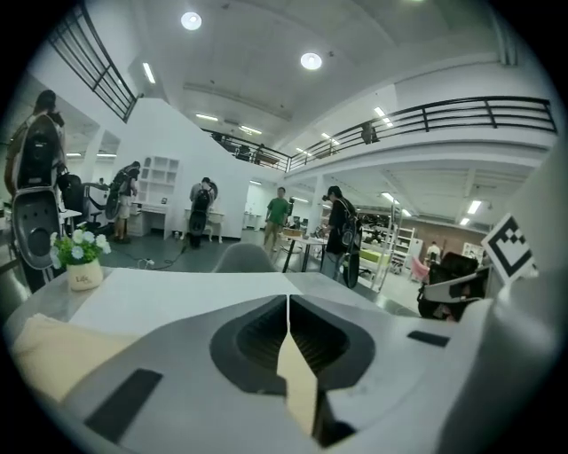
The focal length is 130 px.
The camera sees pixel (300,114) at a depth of 16.2 feet.
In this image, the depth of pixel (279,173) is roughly 18.1 feet.
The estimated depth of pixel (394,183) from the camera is 9.7 feet.
